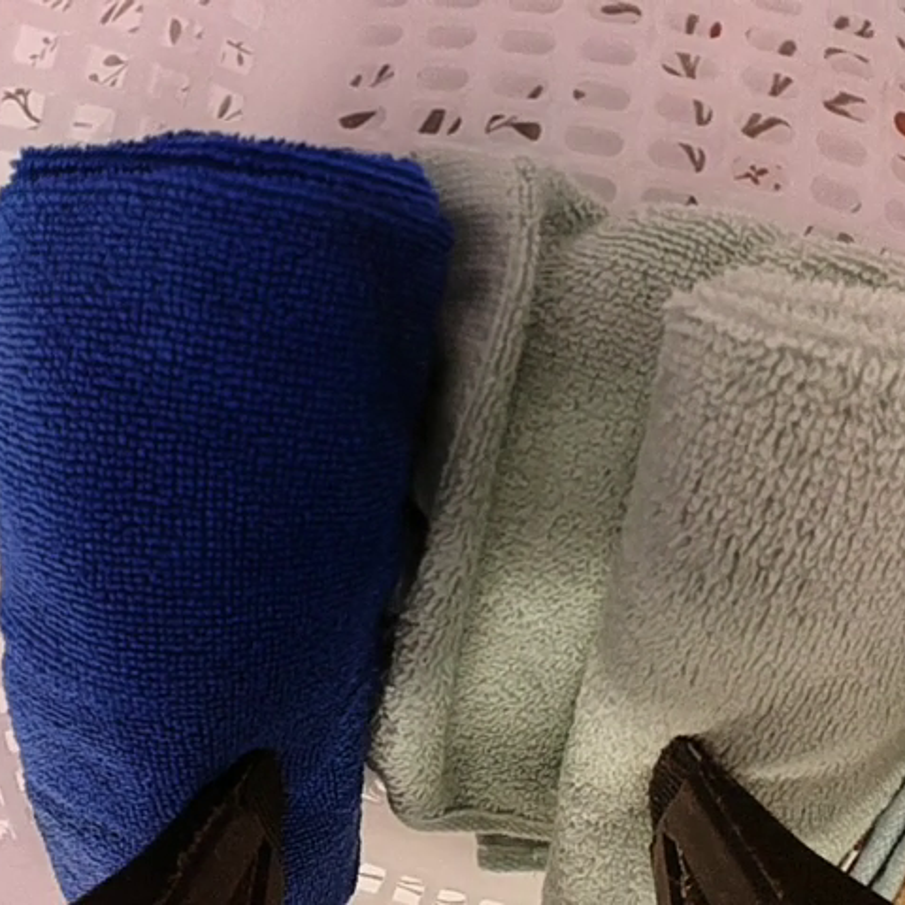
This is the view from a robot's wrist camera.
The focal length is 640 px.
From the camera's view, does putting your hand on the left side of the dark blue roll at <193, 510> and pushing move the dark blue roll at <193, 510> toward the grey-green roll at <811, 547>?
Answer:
yes
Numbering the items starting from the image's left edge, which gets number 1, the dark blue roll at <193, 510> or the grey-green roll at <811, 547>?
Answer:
the dark blue roll
